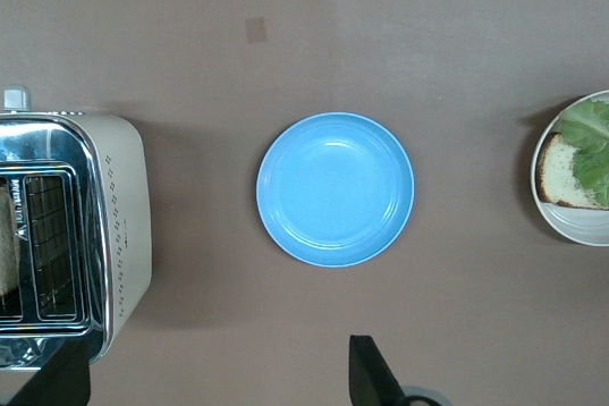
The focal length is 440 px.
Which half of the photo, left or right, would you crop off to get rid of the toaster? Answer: left
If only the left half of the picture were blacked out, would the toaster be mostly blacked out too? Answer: yes
